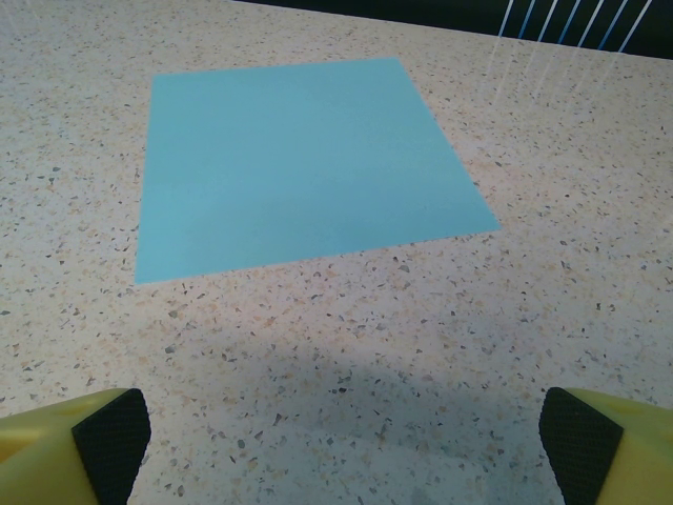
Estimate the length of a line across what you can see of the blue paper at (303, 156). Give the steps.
Real size ≈ 19.0 cm
Edge pixels: (143, 180), (444, 136)
Size in the image = √((444 - 143)² + (180 - 136)²) = 304 px
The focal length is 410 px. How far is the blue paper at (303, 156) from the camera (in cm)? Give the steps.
Distance = focal length · real size / size in the image = 410 · 19.0 / 304 = 25.6 cm
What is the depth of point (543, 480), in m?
0.150
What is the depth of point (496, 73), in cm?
32.7
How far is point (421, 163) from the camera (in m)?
0.255
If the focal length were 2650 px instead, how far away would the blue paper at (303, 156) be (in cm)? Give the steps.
Distance = focal length · real size / size in the image = 2650 · 19.0 / 304 = 165.6 cm
